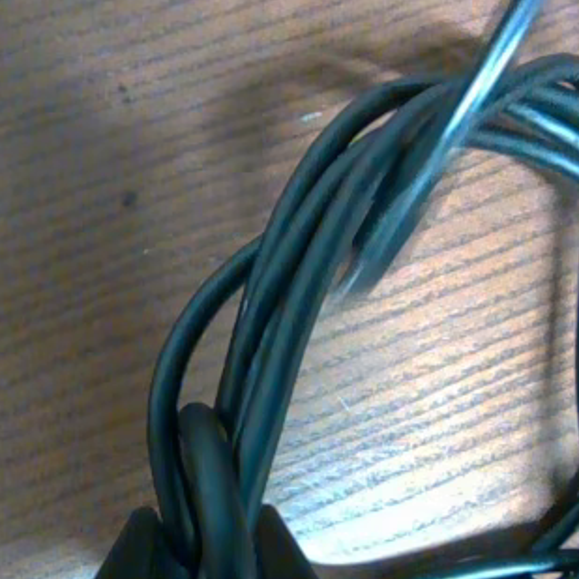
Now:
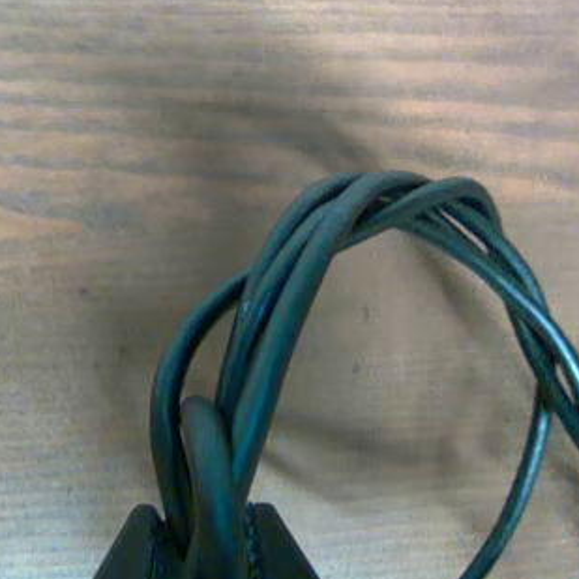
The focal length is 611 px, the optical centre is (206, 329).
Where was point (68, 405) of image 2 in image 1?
out of view
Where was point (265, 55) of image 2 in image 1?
out of view
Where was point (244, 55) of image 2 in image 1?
out of view
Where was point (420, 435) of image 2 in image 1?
hidden
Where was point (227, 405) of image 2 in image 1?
on the gripper
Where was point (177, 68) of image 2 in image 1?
out of view
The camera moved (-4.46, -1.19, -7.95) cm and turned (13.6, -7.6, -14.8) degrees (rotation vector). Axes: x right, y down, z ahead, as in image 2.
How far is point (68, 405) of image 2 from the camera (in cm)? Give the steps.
Same point in image 1: out of view, so can't triangulate
Depth ~ 19.8 cm
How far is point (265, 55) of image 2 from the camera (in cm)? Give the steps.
Same point in image 1: out of view, so can't triangulate
Depth ~ 22.9 cm
